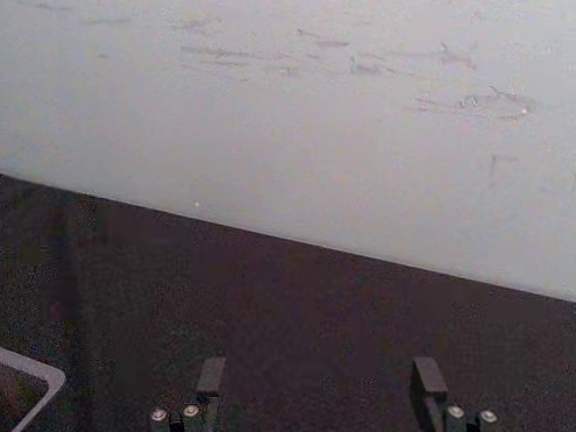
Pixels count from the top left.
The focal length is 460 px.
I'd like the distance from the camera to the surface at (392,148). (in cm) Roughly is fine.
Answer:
37 centimetres
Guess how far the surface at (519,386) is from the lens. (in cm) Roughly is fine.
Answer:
31 centimetres
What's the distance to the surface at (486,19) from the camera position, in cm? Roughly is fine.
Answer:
31 centimetres
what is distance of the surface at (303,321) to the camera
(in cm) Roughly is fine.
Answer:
34 centimetres
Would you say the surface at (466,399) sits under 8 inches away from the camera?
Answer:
no
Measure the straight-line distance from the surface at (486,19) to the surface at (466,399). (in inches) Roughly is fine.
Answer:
10 inches
